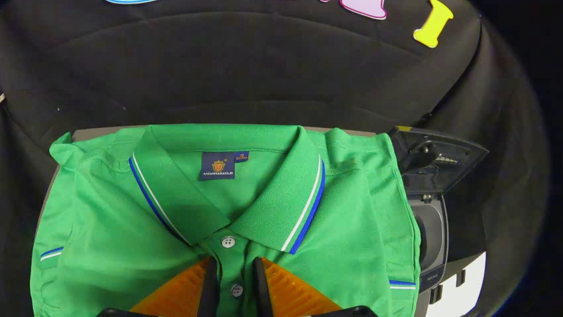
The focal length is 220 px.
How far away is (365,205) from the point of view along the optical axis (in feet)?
0.629

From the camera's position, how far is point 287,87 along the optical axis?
693 mm

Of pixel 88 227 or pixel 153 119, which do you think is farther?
pixel 153 119

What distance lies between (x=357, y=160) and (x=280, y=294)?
177 millimetres

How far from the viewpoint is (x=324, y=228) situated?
16.7 centimetres

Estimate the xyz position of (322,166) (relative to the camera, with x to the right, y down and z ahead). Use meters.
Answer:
(0.040, 0.008, 0.206)

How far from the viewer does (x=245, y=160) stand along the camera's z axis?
0.195 metres

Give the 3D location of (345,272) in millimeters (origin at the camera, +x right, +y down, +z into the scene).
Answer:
(56, 100, 146)

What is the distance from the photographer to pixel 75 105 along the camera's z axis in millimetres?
474

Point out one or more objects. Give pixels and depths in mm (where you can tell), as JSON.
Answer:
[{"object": "folded green shirt", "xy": [107, 241], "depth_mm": 112}, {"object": "open washing machine", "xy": [432, 221]}]

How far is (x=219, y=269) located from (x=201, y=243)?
1.03 inches

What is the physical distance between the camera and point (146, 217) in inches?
5.45

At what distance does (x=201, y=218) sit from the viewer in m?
0.149

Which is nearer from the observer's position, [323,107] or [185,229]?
[185,229]

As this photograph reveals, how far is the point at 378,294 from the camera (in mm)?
133

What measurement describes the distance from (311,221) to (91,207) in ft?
0.609

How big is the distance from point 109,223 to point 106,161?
7.5cm

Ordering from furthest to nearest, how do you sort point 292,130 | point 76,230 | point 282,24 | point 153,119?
point 153,119
point 282,24
point 292,130
point 76,230
